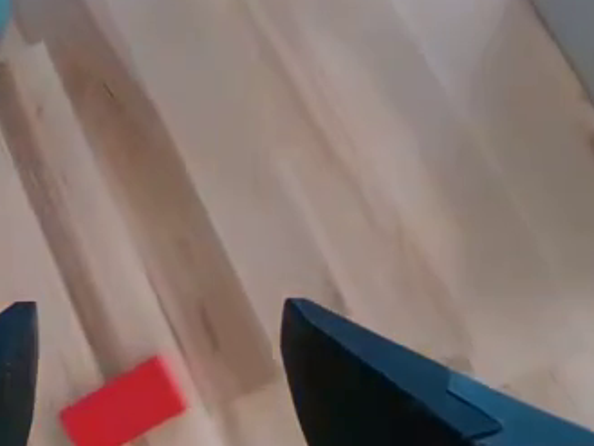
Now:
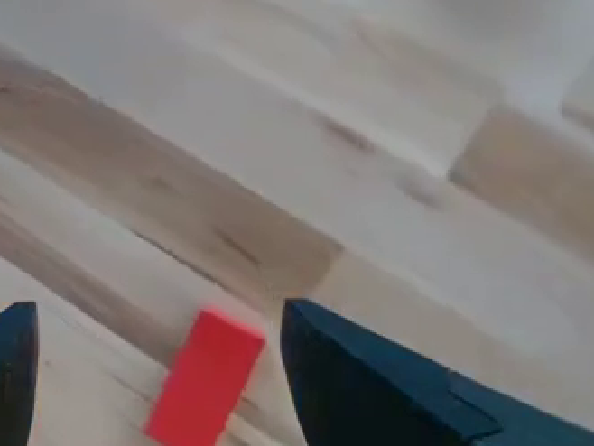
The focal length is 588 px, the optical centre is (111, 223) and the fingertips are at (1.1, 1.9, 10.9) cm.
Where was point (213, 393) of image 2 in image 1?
[126, 419]
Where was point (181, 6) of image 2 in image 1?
[282, 127]
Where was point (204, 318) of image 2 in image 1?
[153, 363]
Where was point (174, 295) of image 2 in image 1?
[144, 333]
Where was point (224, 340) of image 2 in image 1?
[157, 387]
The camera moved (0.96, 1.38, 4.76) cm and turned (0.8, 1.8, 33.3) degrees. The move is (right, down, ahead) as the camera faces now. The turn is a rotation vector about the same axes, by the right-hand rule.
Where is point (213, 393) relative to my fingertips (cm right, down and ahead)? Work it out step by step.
In image 1: (126, 419)
Lens distortion: small
Corrected for the turn = (126, 419) rotated by (-0.8, -1.8, -33.3) degrees = (216, 392)
Shift in x = 216 - 213 = 3 px, too small to triangulate
Depth by eye ≈ 24.7 cm
Right of the camera = (x - centre x) * depth / focal length = (213 - 111) * 24.7 / 588 = 4.3 cm
Down from the camera = (y - centre y) * depth / focal length = (393 - 223) * 24.7 / 588 = 7.1 cm
From the fingertips = (right, down, depth) - fingertips = (4.3, 7.1, 24.7) - (1.1, 1.9, 10.9) = (3.2, 5.2, 13.8) cm
Is that point where the fingertips would close? no
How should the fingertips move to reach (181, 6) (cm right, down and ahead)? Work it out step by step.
In image 1: (282, 127)
Lens distortion: small
Corrected for the turn = (282, 127) rotated by (-0.8, -1.8, -33.3) degrees = (185, 63)
Shift in y = 63 - 6 = 57 px
Pixels from centre = 63 - 223 = -160 px
Depth = (focal length * move down - pixels from centre * move ahead) / shift = (588 * 1.38 - (-160) * 4.76) / 57 = (811.44 - (-761.6)) / 57 = 1573.04 / 57 = 27.6 cm
Right of the camera = (x - centre x) * depth / focal length = (181 - 111) * 27.6 / 588 = 3.3 cm
Down from the camera = (y - centre y) * depth / focal length = (6 - 223) * 27.6 / 588 = -10.2 cm
From the fingertips = (right, down, depth) - fingertips = (3.3, -10.2, 27.6) - (1.1, 1.9, 10.9) = (2.2, -12.1, 16.7) cm
Is that point where the fingertips would close? no
